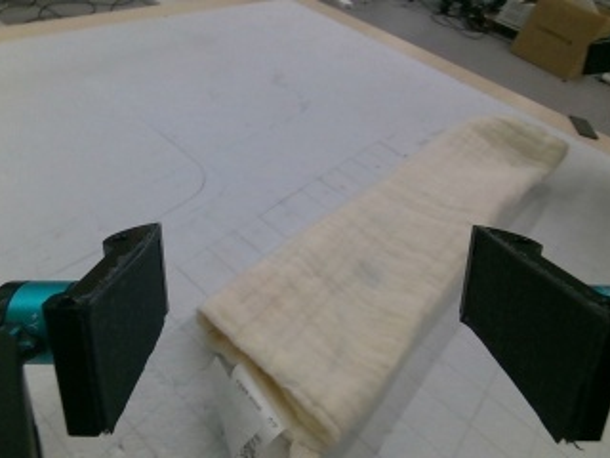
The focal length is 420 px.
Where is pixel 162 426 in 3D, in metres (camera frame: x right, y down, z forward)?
(-0.053, 0.073, 0.150)

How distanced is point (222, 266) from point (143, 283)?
0.12 metres

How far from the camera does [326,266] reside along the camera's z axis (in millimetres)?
200

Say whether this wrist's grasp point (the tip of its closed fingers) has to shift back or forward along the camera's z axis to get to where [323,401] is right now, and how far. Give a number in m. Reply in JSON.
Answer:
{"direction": "forward", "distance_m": 0.037}

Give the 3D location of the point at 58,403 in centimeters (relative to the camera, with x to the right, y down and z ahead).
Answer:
(-9.0, 6.4, 14.3)

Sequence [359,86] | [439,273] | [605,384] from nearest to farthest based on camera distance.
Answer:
[605,384] → [439,273] → [359,86]

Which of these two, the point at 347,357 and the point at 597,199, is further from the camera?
the point at 597,199

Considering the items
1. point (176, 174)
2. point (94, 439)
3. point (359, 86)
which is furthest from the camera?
point (359, 86)

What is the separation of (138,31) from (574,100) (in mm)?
2672

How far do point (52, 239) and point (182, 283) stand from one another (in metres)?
0.07

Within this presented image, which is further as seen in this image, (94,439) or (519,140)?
(519,140)

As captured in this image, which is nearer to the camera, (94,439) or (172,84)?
(94,439)

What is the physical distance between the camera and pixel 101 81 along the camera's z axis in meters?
0.30

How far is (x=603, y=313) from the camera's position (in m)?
0.07

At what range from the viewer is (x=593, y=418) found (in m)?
0.07

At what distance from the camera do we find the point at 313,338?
174mm

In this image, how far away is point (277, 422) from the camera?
0.478ft

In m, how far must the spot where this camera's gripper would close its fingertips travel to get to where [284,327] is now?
0.07

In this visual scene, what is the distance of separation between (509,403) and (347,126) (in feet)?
0.73

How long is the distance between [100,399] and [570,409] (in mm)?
79

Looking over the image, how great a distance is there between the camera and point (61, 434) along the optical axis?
0.456 feet

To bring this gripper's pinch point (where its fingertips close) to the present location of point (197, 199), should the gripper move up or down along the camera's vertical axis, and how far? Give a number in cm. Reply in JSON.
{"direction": "up", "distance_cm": 2.5}

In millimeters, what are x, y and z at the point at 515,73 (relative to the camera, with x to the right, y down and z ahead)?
(1234, -916, 2519)

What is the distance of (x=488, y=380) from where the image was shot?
0.652 feet

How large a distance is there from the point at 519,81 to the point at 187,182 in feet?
8.72

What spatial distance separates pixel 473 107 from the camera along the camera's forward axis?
0.42m

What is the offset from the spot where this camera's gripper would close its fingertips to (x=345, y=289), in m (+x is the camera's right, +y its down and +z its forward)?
(0.018, 0.021, 0.083)
